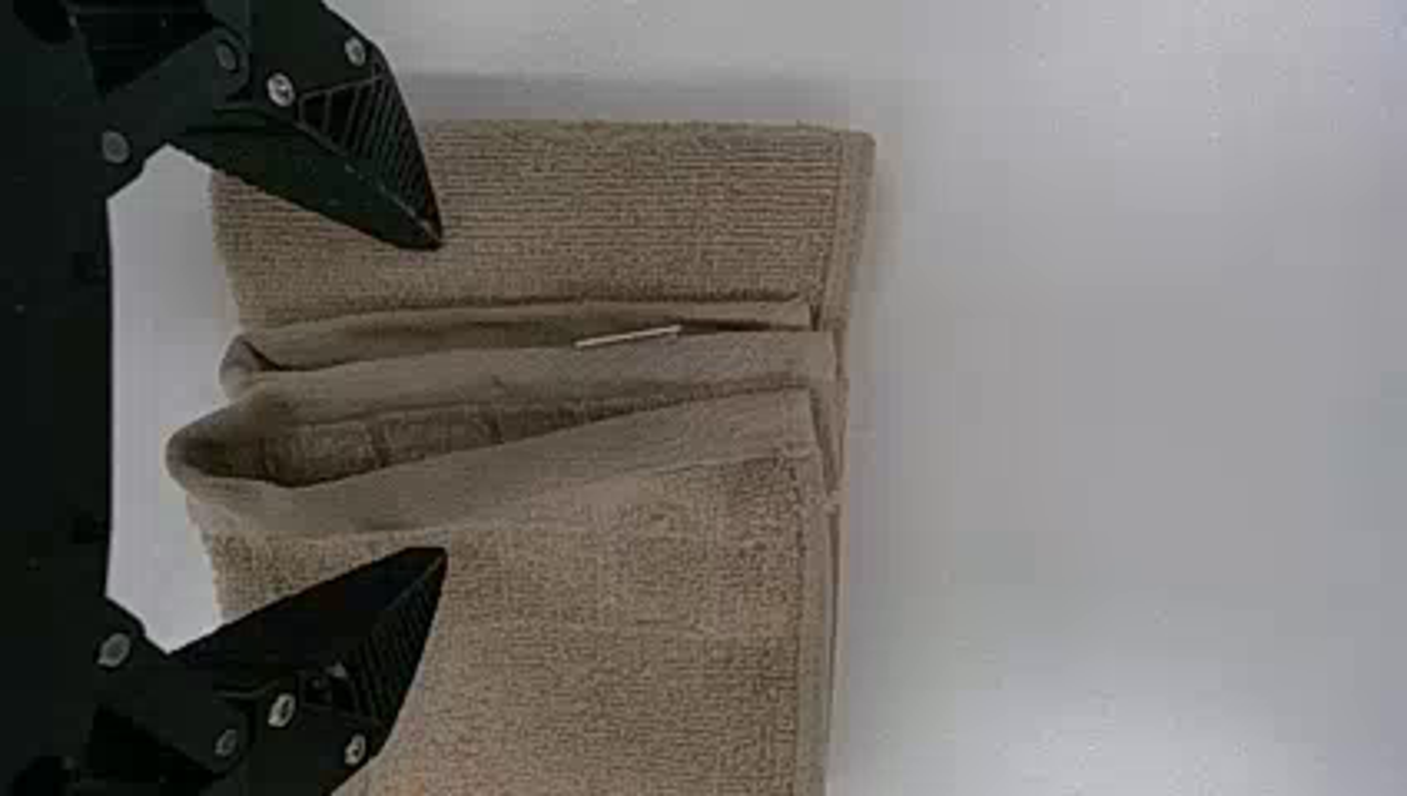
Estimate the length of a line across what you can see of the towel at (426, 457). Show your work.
Real size ~ 17.3 cm
Edges: (170, 454), (844, 462)
Apparent size = sqrt((844 - 170)**2 + (462 - 454)**2) = 674 px
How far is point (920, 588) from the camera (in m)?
0.229
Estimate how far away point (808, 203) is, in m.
0.190
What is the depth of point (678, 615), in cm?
20.8
